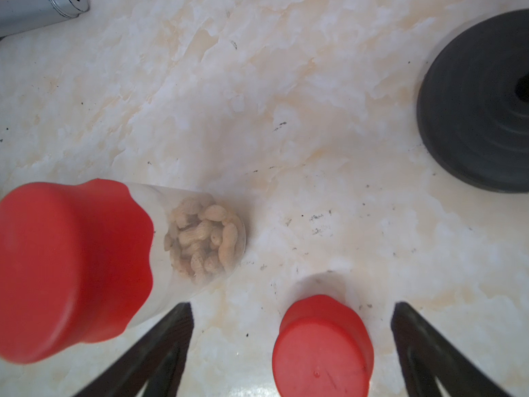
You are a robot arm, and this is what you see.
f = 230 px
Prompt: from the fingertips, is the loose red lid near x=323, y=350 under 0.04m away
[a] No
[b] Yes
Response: a

